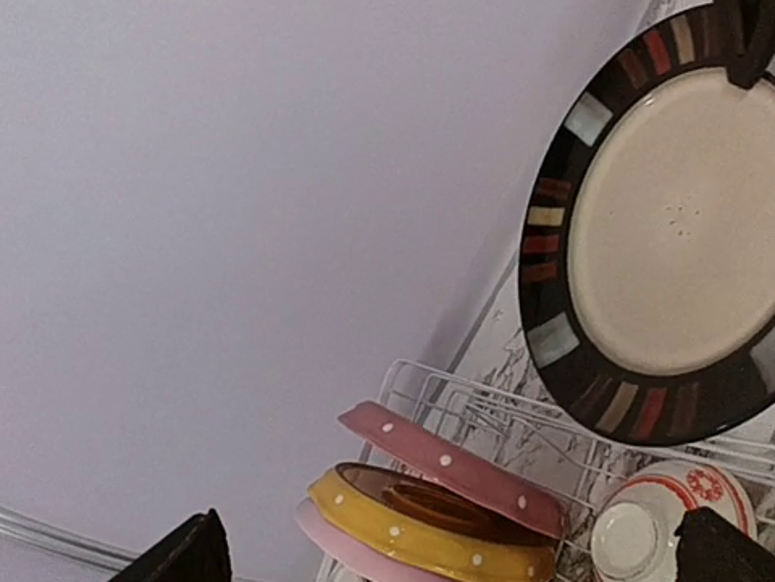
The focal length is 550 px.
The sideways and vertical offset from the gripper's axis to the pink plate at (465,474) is 0.010m right and 0.149m down.
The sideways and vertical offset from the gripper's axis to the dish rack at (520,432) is 0.068m right and 0.259m down.
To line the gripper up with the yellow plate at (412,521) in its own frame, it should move 0.022m left and 0.175m down.
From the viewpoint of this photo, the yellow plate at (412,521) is 0.302m away.
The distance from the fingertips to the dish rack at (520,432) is 0.424m.
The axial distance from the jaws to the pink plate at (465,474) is 0.166m.
